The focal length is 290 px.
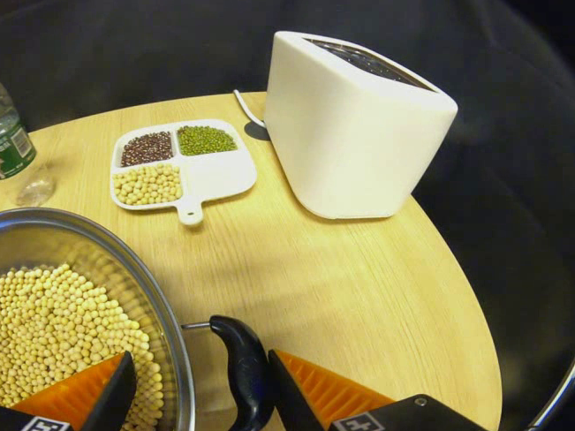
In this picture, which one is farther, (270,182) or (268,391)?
(270,182)

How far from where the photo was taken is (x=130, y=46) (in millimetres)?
364

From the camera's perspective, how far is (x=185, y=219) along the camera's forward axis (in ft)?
0.762

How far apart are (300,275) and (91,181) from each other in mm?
264

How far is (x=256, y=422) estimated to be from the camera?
0.100m

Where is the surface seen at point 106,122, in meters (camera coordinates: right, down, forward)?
(-0.275, -0.181, 0.362)

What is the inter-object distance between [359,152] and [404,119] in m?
0.049

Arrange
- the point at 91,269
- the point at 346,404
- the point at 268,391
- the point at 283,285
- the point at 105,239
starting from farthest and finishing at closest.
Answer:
1. the point at 283,285
2. the point at 91,269
3. the point at 105,239
4. the point at 268,391
5. the point at 346,404

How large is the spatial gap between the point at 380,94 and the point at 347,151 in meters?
0.060

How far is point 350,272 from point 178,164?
8.43 inches

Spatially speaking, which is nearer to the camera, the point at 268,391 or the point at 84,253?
the point at 268,391

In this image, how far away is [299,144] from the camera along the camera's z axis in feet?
0.868

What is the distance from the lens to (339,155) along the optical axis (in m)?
0.221

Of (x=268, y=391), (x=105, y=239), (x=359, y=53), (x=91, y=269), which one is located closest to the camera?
(x=268, y=391)

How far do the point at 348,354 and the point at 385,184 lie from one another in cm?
16.6

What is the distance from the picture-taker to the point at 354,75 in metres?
0.175

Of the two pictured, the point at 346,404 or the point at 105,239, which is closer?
the point at 346,404

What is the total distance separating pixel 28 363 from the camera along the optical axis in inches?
4.55

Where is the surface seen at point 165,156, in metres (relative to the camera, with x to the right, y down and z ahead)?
(-0.135, -0.079, 0.295)

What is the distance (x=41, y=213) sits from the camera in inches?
5.68

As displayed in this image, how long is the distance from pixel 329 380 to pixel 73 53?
0.598m

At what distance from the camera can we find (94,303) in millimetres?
167

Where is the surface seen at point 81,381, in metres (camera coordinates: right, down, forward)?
(-0.085, 0.086, 0.079)
